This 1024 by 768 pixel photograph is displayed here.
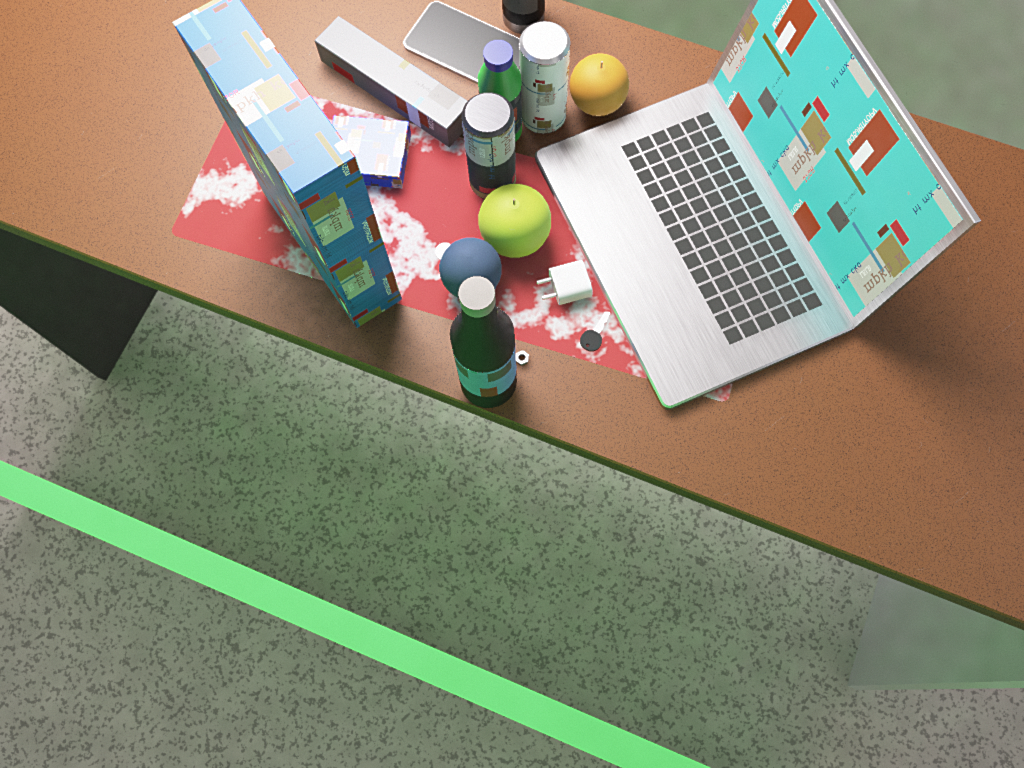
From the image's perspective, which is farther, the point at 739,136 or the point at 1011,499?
the point at 739,136

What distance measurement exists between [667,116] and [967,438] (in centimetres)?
47.8

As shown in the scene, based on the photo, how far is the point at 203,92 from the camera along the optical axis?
3.673 ft

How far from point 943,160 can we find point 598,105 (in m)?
0.398

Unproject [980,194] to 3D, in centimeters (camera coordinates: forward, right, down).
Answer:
(105.8, 52.5, -21.2)

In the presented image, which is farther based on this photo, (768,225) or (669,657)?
(669,657)

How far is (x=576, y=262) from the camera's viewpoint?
1018mm

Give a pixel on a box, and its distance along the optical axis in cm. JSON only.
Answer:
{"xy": [392, 80], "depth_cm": 107.4}

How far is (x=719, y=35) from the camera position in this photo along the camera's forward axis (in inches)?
58.25

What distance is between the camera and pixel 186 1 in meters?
1.161

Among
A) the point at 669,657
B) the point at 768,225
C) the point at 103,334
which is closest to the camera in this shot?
the point at 768,225

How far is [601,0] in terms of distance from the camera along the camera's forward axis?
151.2 cm

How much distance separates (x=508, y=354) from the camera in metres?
0.870

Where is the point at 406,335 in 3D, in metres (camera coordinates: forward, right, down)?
(1.018, -0.114, -0.052)

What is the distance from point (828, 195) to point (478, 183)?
0.369 metres

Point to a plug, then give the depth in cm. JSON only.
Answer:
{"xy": [568, 282], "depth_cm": 100.9}

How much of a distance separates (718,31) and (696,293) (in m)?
0.656

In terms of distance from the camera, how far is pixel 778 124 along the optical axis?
100.5cm

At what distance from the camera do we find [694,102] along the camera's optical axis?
1088 mm
